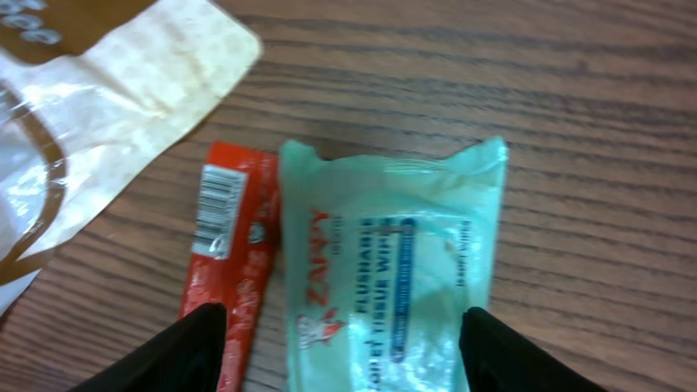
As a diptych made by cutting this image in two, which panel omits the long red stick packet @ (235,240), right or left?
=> Right
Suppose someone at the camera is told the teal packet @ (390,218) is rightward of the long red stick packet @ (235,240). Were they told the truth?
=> Yes
